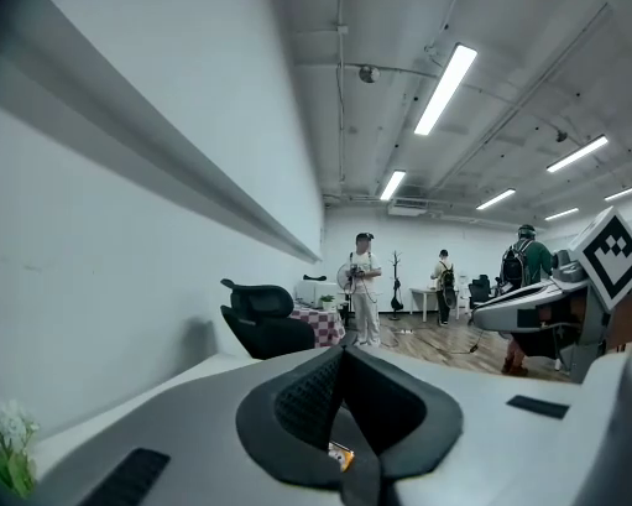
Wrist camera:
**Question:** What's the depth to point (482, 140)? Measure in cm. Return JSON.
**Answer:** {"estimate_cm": 214.7}

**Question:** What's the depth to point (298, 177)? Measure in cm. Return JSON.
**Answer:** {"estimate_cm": 206.6}

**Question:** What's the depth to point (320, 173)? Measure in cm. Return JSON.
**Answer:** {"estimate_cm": 367.6}

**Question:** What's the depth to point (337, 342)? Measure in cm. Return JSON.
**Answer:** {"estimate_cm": 165.1}

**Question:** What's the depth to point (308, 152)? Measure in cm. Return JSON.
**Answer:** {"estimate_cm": 252.9}

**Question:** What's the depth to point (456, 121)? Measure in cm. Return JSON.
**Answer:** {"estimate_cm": 203.1}

